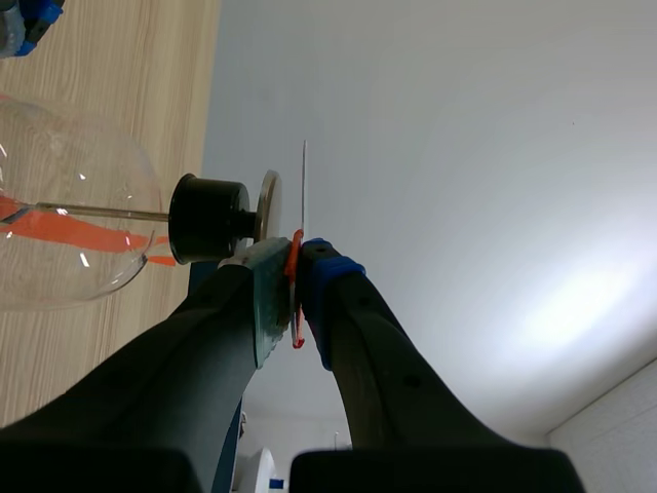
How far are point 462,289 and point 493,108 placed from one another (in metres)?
0.747

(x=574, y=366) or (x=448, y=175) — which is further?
(x=574, y=366)

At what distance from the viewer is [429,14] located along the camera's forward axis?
0.883 metres

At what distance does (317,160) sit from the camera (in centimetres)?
116.4

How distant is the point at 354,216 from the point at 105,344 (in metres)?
1.025

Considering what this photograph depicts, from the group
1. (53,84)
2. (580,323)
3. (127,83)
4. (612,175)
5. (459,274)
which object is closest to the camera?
(53,84)

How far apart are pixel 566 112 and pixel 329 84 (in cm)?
62.0

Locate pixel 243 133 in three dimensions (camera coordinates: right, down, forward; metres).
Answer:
(-0.250, -0.305, 1.103)

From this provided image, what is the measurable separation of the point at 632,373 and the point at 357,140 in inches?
73.19

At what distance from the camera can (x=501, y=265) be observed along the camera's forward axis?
1.449 metres

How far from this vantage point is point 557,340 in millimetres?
1776

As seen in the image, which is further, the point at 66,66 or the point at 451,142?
the point at 451,142

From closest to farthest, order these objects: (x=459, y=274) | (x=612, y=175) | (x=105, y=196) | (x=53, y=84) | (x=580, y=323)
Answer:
1. (x=105, y=196)
2. (x=53, y=84)
3. (x=612, y=175)
4. (x=459, y=274)
5. (x=580, y=323)

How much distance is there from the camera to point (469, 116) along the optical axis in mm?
1052

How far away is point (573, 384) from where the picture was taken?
81.14 inches

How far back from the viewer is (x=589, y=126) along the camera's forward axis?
3.475ft

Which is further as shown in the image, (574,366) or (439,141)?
(574,366)

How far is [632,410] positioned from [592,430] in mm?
332

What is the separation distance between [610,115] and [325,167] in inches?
30.19

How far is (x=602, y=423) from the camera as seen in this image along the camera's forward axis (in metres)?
2.099

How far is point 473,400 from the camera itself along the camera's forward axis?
2257 millimetres

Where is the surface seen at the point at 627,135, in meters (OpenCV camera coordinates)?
(0.789, -0.294, 1.068)

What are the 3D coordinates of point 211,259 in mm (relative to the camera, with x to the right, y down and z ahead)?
(-53, 7, 172)
